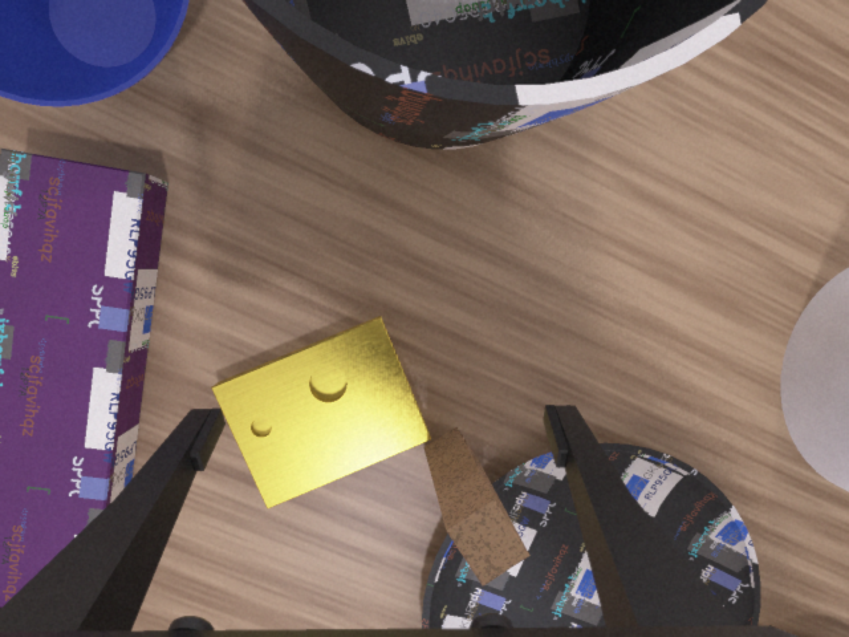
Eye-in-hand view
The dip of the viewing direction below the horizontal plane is 83°.
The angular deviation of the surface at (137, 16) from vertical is 90°.
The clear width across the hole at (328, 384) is 1.6 cm.
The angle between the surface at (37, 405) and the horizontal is 0°.
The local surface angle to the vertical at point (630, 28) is 8°.
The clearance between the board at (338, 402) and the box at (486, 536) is 0.4 cm.
